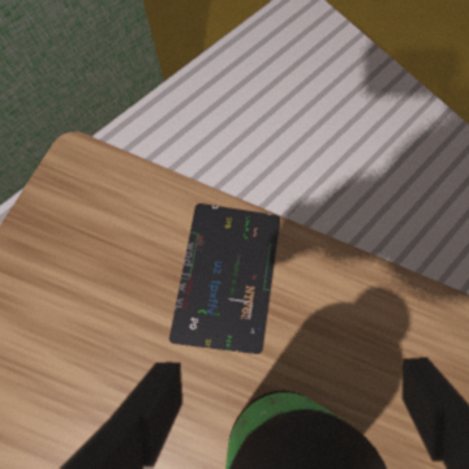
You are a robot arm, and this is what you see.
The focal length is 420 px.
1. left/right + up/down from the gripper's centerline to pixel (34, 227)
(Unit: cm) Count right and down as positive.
-15.1, -2.6
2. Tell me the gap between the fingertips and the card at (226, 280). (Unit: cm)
13.8
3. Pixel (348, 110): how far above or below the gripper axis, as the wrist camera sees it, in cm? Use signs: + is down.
-10.0
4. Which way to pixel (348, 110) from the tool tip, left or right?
right
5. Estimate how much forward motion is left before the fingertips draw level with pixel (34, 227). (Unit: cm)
13.3
